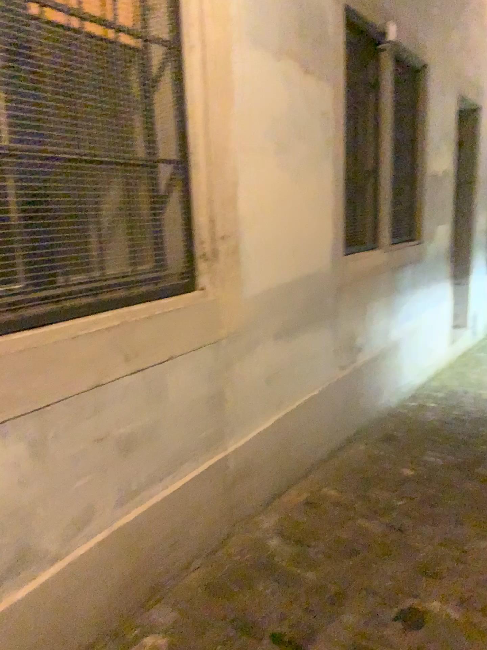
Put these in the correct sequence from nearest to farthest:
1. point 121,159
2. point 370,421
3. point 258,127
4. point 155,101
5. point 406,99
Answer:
point 121,159 → point 155,101 → point 258,127 → point 370,421 → point 406,99

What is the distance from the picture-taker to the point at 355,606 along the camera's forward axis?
5.78 ft

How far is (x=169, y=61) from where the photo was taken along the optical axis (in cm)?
181

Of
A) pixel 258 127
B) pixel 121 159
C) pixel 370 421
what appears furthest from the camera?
pixel 370 421

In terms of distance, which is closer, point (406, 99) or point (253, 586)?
point (253, 586)

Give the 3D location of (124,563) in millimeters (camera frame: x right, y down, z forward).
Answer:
(-357, 742, 1637)

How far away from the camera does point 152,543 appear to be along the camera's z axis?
175 cm

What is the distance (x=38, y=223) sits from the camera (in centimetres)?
145

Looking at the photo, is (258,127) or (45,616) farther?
(258,127)

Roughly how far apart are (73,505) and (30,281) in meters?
0.62

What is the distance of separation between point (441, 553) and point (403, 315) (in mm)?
2408

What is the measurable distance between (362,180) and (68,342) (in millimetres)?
2582

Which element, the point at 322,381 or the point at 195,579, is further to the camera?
the point at 322,381

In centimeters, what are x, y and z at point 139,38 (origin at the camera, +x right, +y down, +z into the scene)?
(-33, -89, 174)

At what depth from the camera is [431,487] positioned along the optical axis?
2.64 meters

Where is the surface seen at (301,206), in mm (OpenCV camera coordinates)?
(282, -531, 2570)

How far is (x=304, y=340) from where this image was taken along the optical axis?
2695 mm

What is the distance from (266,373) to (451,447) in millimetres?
1462

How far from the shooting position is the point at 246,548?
6.82 ft

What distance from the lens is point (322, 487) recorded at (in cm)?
260

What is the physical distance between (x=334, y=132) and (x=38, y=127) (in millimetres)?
1828

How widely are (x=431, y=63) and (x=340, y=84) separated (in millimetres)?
1908

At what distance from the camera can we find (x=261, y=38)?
213 cm
